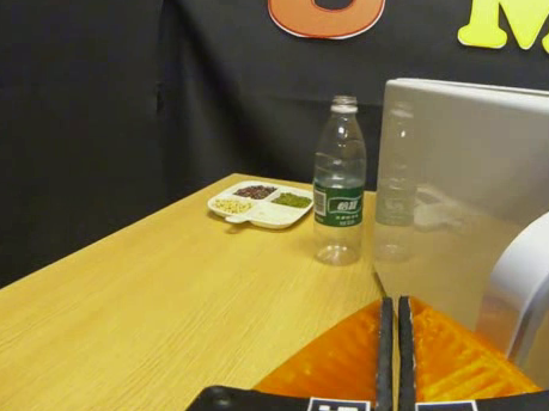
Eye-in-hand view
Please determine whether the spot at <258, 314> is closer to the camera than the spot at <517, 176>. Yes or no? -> No.
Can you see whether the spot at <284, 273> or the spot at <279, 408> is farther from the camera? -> The spot at <284, 273>.
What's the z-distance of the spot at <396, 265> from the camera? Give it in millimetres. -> Around 316mm.
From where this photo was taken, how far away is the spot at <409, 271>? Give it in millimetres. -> Around 285mm.
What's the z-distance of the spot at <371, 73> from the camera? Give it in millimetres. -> Around 721mm.
